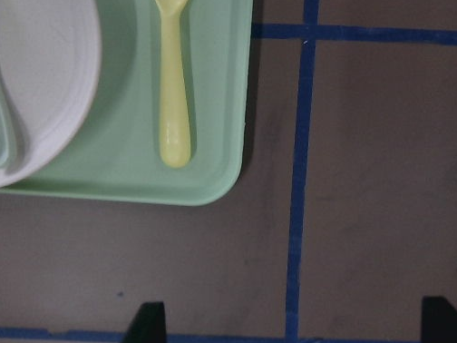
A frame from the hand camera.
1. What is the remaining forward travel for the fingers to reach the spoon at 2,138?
Approximately 12.8 centimeters.
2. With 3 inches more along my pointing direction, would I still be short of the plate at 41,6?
Yes.
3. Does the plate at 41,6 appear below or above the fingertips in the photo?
The plate at 41,6 appears above the fingertips in the photo.
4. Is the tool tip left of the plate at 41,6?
No.
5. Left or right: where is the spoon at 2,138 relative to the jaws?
I'm going with left.
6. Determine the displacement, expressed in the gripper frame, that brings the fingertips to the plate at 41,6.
You'd move 15.7 centimeters left, 14.4 centimeters up and 13.1 centimeters forward.
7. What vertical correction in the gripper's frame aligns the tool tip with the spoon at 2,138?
The TCP, moving up or down in the gripper's frame to center on the spoon at 2,138, needs to go 5.7 centimeters up.
